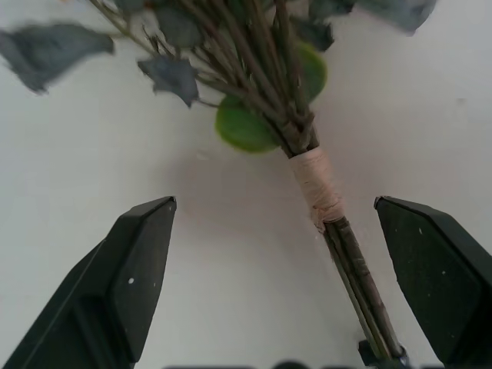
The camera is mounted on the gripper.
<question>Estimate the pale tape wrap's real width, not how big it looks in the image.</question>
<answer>1.2 cm</answer>
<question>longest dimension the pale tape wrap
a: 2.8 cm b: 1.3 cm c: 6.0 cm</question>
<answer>a: 2.8 cm</answer>
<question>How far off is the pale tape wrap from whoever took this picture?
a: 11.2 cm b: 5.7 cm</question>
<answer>a: 11.2 cm</answer>
